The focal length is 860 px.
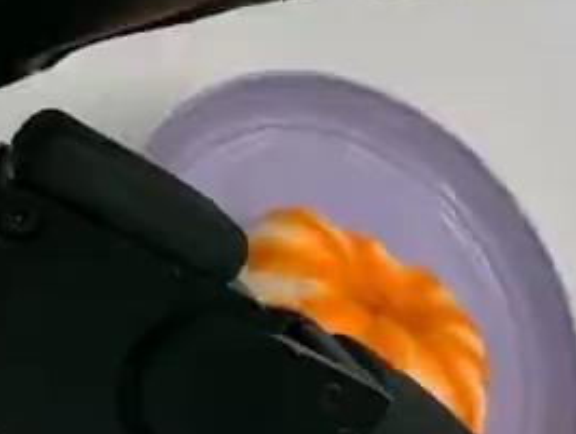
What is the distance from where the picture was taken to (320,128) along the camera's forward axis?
13.64 inches

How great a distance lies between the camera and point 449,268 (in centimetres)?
35.2

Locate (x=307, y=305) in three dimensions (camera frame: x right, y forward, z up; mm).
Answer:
(7, 264, -27)

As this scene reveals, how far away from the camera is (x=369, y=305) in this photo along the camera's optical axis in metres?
0.283

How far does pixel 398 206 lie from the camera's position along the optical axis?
1.158 ft

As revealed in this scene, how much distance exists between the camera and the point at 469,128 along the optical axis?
16.17 inches

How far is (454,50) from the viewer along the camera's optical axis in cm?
43.3

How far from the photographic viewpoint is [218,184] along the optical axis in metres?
0.316

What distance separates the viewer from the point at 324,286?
0.897 ft

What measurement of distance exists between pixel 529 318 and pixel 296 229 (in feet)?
0.402

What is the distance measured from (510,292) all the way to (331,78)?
11.8 cm

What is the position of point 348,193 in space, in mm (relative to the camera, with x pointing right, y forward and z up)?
(25, 344, 10)

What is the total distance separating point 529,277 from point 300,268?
4.98 inches

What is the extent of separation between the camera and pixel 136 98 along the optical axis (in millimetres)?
324

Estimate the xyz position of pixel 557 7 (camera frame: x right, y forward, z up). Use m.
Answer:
(0.166, 0.503, 0.130)
